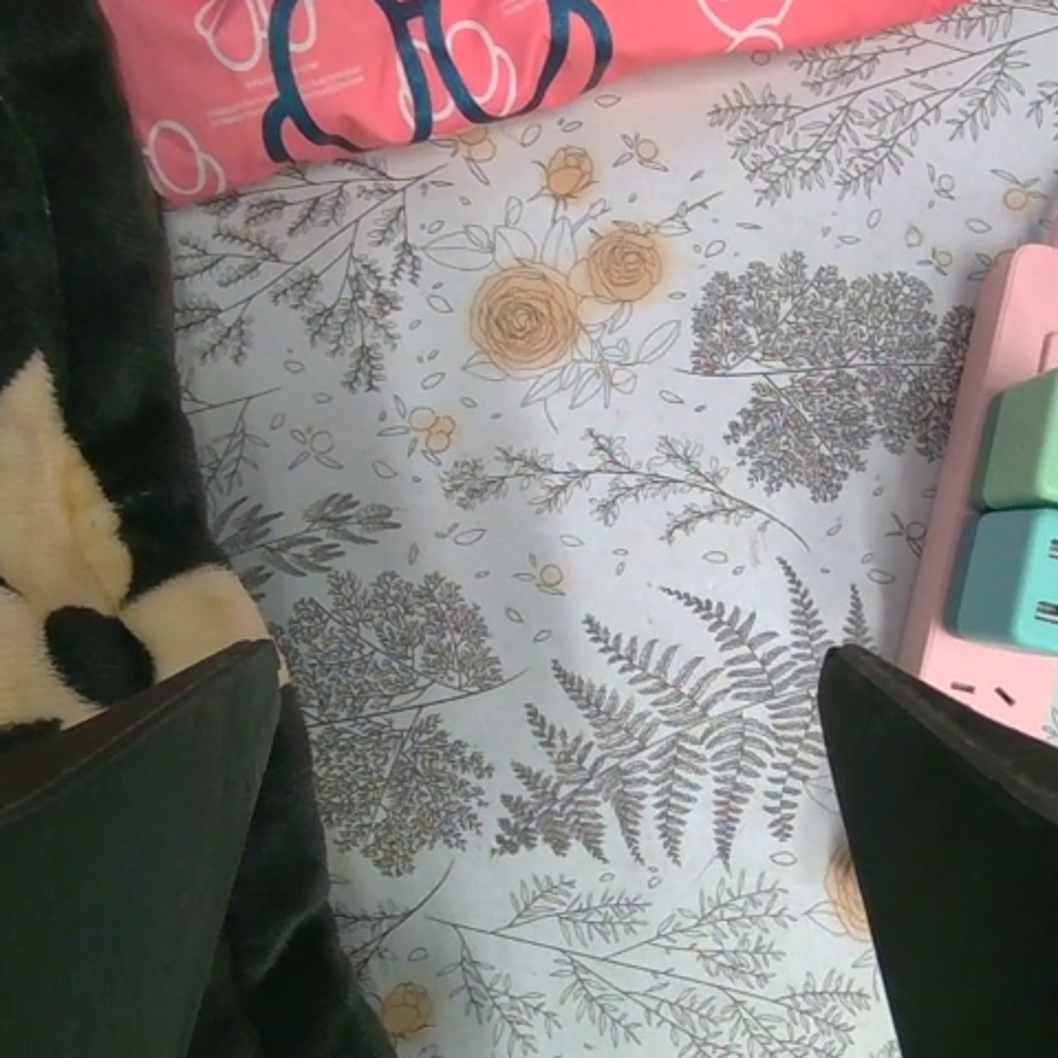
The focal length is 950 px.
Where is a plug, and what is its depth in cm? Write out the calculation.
Pixel: (1037, 552)
Opposite edges: (1017, 649), (1046, 509)
Size in the image = sqrt((1046 - 1017)**2 + (649 - 509)**2) = 143 px
Physical size ~ 4.0 cm
Distance from the camera = focal length * physical size / size in the image = 950 * 4.0 / 143 = 26.6 cm
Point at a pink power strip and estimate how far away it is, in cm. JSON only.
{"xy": [1056, 296], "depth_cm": 31.6}
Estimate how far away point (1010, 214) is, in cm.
34.6
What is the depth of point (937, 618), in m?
0.311
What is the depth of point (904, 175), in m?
0.346
